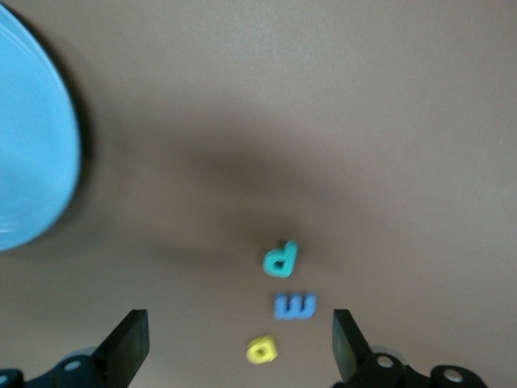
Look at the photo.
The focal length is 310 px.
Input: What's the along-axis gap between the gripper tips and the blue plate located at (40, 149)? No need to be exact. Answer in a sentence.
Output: Along the gripper's pointing direction, the blue plate lies ahead of the fingertips by 8 cm.
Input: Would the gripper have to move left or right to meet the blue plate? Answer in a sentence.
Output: To grasp the blue plate, the jaws have to slide left.
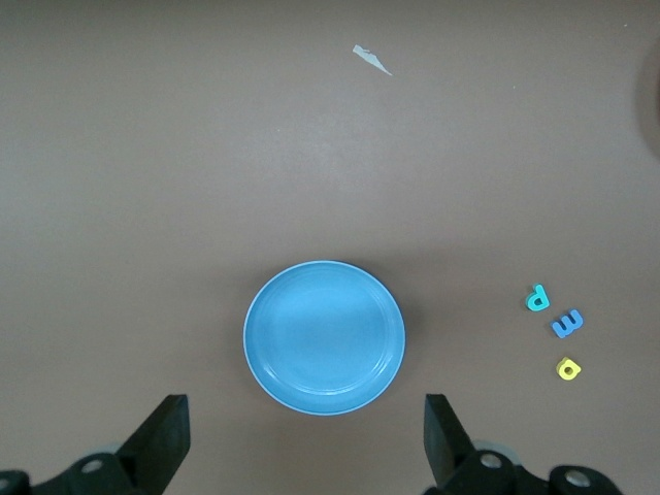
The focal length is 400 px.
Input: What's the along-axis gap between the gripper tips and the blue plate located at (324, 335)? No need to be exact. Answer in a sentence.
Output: Along the gripper's pointing direction, the blue plate lies ahead of the fingertips by 34 cm.
